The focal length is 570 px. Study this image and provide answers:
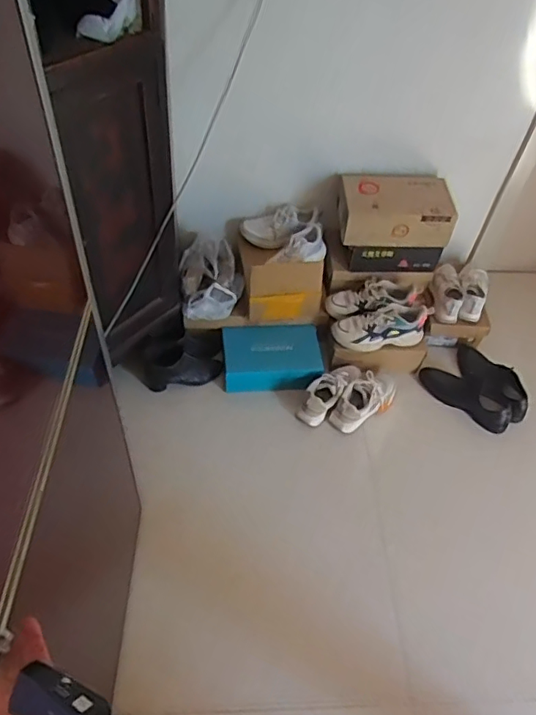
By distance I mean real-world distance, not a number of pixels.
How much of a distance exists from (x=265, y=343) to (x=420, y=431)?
55.1cm

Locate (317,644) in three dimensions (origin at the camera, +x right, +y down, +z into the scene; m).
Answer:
(0.126, 0.730, 1.442)

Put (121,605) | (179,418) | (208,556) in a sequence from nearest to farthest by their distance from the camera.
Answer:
(121,605), (208,556), (179,418)

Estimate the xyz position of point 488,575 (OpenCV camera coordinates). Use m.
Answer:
(0.602, 0.594, 1.543)

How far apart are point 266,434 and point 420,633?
0.665 meters

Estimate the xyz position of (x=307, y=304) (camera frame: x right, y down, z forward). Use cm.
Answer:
(12.2, -16.5, 176.2)

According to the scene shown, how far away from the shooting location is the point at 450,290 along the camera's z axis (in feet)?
6.036

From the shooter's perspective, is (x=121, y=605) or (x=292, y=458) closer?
(x=121, y=605)

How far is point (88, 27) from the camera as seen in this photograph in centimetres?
105.1

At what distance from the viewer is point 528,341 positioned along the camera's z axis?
196.2cm

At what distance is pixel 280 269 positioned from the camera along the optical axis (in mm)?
1655

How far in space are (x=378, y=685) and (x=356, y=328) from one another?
950 millimetres

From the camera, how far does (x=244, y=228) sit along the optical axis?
180.2 cm

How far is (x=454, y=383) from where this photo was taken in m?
1.760

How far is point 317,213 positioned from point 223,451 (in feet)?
2.624

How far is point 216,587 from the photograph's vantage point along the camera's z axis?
1482 mm

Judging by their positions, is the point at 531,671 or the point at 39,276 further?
the point at 39,276

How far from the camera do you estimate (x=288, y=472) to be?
1668 millimetres

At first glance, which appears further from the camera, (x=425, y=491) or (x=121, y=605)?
(x=425, y=491)

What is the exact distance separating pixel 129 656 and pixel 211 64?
1.529m

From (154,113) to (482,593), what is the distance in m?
1.455

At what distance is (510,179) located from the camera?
2080 millimetres

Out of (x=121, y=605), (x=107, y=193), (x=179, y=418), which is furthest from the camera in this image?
(x=179, y=418)
